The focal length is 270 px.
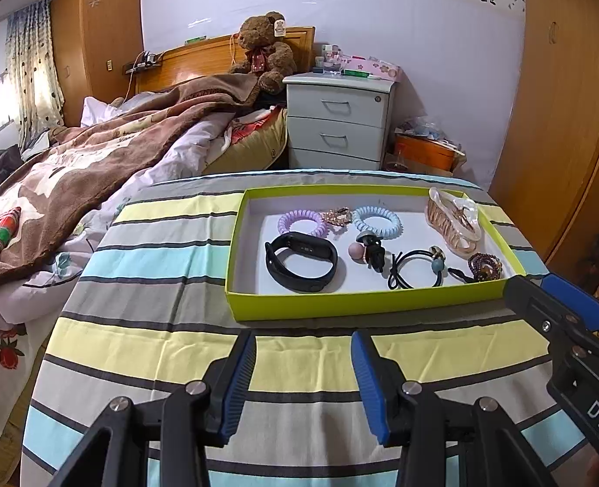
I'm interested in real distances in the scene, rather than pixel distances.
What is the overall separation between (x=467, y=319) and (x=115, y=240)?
402mm

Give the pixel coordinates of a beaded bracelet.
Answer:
(485, 266)

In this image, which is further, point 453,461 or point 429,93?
point 429,93

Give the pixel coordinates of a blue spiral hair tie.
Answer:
(376, 211)

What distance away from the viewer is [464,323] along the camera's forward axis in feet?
0.635

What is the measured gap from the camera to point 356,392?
157 millimetres

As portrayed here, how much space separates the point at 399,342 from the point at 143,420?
0.589ft

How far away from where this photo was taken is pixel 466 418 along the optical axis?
0.058 m

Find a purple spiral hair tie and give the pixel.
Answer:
(302, 216)

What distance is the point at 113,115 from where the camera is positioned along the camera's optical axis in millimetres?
1178

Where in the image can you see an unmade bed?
[67,194]

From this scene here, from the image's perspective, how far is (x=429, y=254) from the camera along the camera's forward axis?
0.244 metres

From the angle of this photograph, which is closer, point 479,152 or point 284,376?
point 284,376

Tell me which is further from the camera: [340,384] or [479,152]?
[479,152]

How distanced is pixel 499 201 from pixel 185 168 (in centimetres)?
131.6

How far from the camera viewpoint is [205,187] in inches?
14.35

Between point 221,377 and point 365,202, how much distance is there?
26.8 centimetres

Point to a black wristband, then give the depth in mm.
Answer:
(306, 244), 243 mm

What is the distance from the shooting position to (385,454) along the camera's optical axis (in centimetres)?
12.2

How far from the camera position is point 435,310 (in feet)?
0.675

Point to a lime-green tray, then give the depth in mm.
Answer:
(350, 303), 190 mm

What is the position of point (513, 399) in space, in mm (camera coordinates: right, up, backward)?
(173, -119, -133)

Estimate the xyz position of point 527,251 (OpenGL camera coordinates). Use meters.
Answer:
(0.309, -0.002, -0.265)
